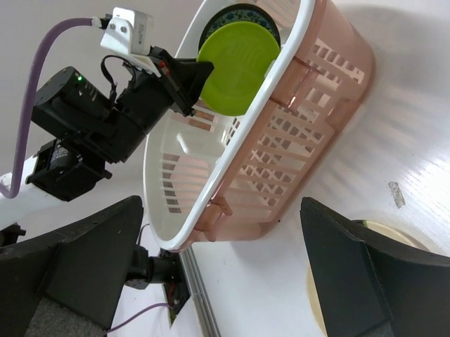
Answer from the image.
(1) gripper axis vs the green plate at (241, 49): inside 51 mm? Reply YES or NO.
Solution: NO.
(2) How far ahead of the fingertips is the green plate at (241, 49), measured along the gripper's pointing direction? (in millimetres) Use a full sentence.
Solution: Only counting the approach direction, the green plate at (241, 49) is forward of the fingertip plane by 336 mm.
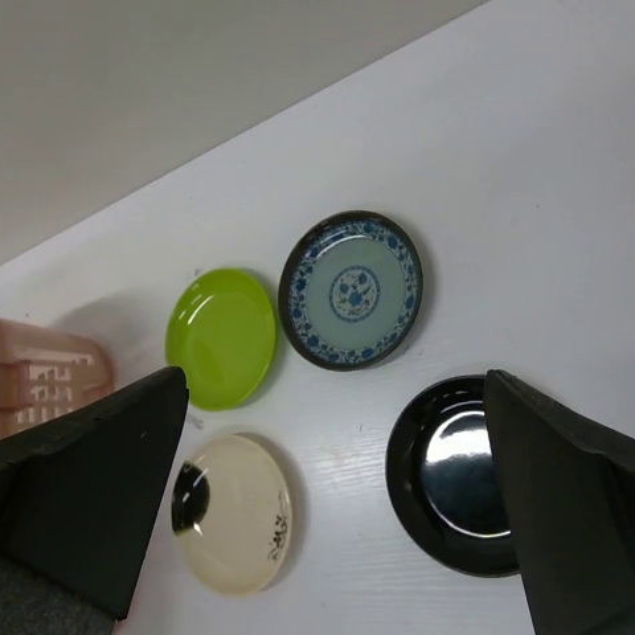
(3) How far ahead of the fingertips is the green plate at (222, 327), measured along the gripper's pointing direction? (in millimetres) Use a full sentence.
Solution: Only counting the approach direction, the green plate at (222, 327) is forward of the fingertip plane by 266 mm.
